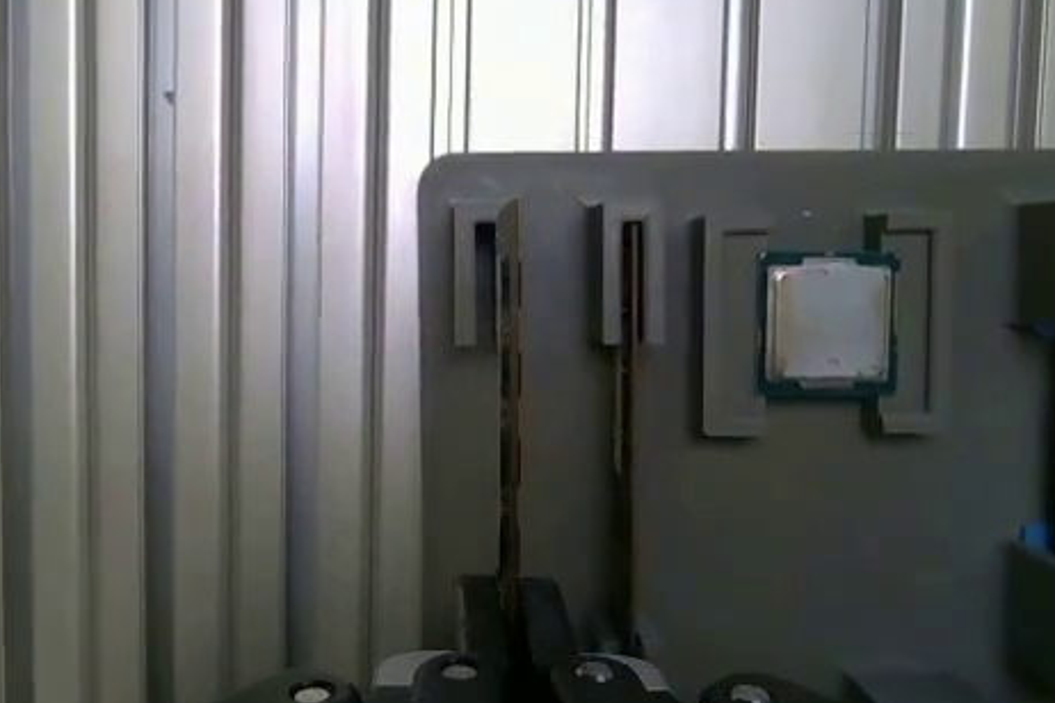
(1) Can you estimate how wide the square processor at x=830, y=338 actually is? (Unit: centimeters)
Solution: about 3.4 centimeters
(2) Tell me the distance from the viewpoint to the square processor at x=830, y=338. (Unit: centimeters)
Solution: about 22.9 centimeters
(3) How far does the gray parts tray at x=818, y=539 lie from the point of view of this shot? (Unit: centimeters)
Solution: about 24.5 centimeters
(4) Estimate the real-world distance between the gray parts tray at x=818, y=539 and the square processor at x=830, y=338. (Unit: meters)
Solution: about 0.057 meters
